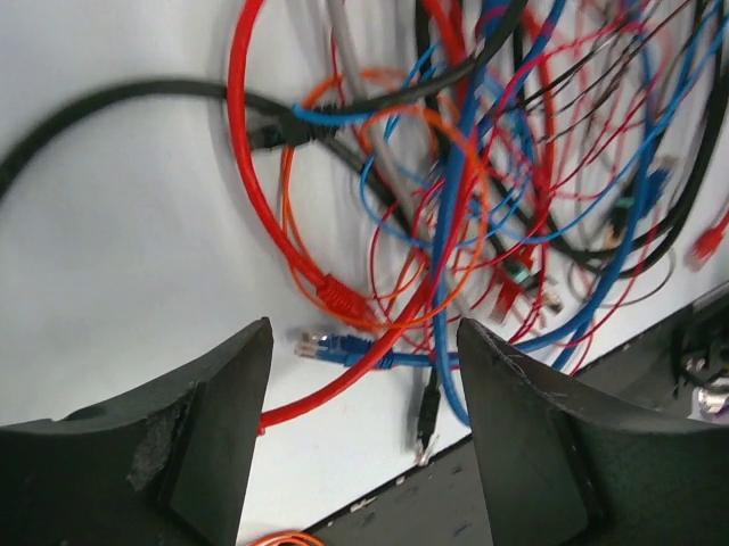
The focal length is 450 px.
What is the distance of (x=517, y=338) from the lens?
235 mm

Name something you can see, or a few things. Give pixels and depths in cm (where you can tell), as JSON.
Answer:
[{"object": "small black plug", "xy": [428, 410], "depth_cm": 23.4}, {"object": "thick red cable", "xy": [245, 137]}, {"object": "blue plug", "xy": [330, 347], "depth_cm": 19.4}]

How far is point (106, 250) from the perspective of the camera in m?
0.15

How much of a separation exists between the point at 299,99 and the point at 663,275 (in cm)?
32.1

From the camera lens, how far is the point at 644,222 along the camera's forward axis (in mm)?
314

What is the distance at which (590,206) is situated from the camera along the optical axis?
0.900 ft

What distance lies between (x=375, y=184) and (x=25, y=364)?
5.67 inches

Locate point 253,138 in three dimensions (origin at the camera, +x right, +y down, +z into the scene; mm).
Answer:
(-42, -51, 162)

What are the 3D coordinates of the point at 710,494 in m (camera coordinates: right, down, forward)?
(0.034, 0.022, 0.045)

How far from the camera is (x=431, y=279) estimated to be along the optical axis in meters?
0.18

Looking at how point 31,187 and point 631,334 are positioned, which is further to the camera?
point 631,334

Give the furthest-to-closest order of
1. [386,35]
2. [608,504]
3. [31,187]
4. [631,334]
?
[631,334], [386,35], [31,187], [608,504]

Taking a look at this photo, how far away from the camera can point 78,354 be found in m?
0.15

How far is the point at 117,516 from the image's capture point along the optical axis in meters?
0.06

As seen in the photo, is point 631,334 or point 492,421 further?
point 631,334

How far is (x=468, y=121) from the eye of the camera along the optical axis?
170 millimetres

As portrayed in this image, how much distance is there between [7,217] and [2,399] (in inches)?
2.37

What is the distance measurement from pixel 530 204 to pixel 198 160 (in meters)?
0.17
